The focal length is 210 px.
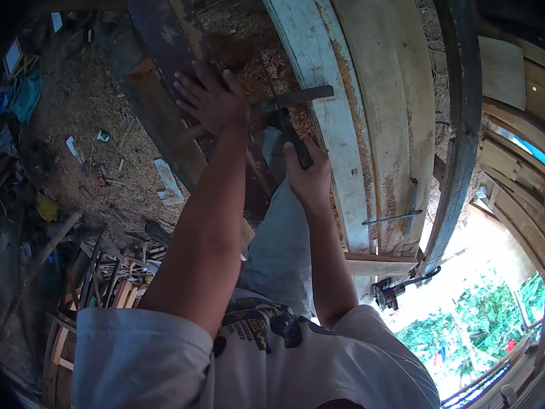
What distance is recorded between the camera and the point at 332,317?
0.355 m

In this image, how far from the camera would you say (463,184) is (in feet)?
1.973

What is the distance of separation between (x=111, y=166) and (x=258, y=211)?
3.800 feet

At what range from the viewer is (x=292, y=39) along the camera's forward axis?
337 millimetres

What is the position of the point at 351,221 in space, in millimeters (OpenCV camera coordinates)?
(279, 60, 703)

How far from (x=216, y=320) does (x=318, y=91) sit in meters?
0.454

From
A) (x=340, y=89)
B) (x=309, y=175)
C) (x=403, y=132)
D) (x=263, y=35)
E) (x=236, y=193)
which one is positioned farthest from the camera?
(x=263, y=35)

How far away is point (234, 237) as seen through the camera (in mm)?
248

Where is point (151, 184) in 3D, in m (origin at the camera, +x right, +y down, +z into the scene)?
(-0.794, -0.132, 1.201)

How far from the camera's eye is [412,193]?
59.4 cm

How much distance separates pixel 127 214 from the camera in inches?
53.31

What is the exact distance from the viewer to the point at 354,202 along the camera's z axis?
64.3 centimetres

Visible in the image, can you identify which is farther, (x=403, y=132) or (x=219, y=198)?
(x=403, y=132)

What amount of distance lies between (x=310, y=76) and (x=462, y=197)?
0.844 metres

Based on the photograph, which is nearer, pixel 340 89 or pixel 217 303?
pixel 217 303

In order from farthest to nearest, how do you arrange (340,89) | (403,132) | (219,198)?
(403,132), (340,89), (219,198)

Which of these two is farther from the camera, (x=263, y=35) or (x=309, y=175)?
(x=263, y=35)

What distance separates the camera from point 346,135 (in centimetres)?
49.3

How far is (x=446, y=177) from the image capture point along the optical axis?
62.7 cm

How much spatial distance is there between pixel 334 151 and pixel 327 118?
3.65 inches

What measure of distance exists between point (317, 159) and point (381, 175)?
13.71 inches

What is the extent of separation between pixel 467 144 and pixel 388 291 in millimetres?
921

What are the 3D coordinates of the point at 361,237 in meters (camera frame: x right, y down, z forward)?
(0.350, 0.130, 0.762)
